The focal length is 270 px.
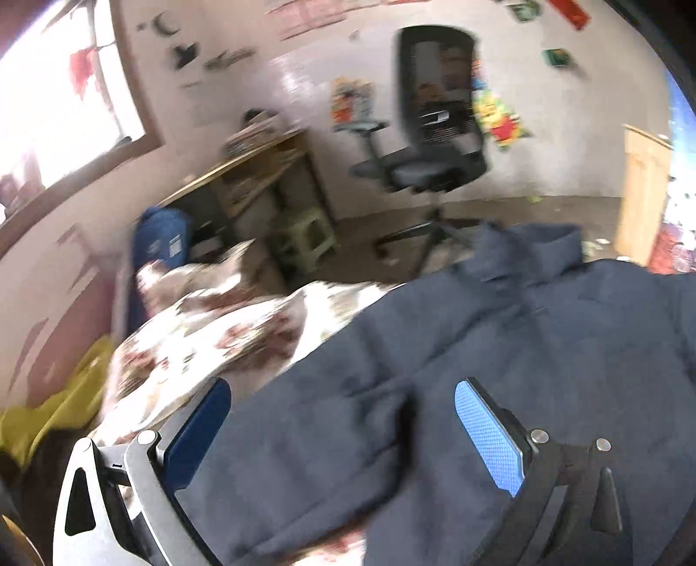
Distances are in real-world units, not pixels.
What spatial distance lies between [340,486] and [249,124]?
1.58 m

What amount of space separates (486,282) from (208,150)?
131.6 cm

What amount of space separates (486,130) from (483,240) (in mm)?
1496

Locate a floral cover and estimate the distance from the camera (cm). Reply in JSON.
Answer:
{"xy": [209, 340], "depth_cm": 38.8}

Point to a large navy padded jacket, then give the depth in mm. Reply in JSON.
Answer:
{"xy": [500, 348], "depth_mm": 275}

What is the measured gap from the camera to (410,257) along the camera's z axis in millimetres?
1277

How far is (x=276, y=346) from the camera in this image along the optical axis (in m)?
0.41

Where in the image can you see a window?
(52, 100)

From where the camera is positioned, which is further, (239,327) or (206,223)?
(206,223)

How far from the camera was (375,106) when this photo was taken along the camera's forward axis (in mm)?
1282

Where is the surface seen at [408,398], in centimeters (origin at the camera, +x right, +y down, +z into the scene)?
(7.1, 10.6, 27.8)

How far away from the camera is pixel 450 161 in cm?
74.5

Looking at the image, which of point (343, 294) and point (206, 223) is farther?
point (206, 223)

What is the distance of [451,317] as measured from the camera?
32.0 centimetres

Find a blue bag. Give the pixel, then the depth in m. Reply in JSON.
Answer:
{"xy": [161, 235], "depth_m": 0.586}

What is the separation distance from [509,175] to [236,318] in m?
1.82

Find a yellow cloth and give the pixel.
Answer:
[57, 414]

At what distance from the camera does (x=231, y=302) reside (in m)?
0.54

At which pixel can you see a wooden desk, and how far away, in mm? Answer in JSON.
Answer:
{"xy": [244, 170], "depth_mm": 853}

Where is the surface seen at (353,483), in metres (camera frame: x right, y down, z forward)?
(0.009, 0.166, 0.207)

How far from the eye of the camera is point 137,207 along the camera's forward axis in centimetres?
69.7

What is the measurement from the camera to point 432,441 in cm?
23.1

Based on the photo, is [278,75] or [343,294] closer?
[343,294]
